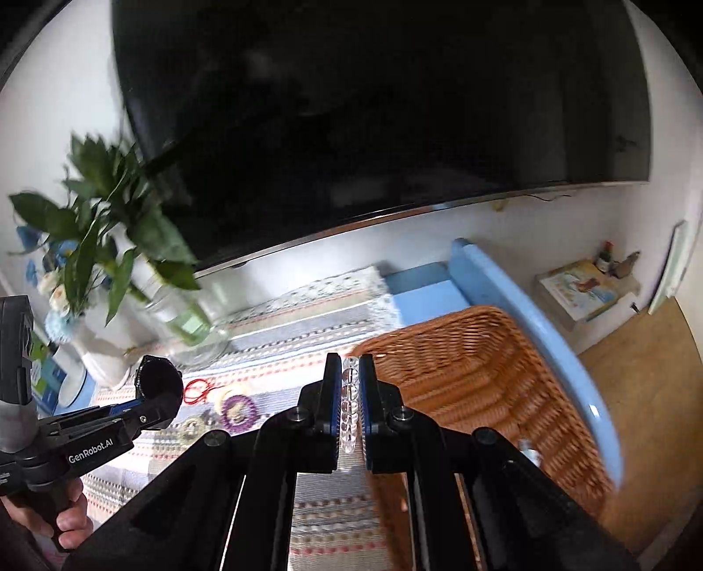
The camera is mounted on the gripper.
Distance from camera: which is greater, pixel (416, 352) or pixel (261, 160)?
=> pixel (416, 352)
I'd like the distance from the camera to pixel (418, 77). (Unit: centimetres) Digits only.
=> 20.1
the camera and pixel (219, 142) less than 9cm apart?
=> No
